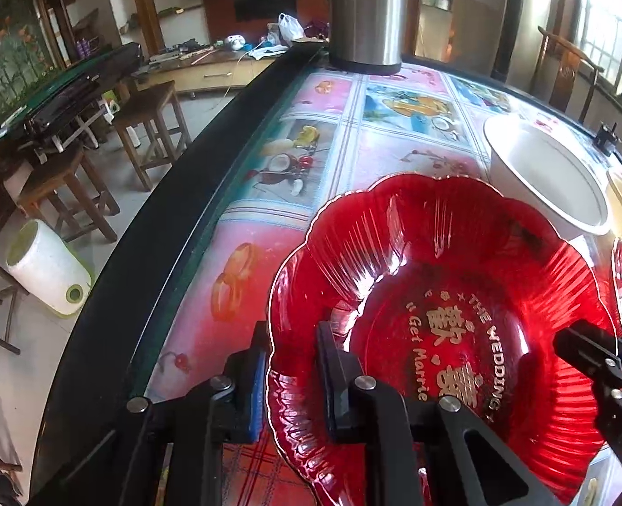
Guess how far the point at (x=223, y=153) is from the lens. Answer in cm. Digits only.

24.0

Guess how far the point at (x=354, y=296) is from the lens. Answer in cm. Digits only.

15.4

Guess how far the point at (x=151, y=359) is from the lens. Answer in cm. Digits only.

13.6

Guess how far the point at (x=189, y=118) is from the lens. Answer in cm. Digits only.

169.4

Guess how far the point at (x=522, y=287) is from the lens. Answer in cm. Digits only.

15.5

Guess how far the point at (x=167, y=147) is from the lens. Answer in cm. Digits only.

114.0

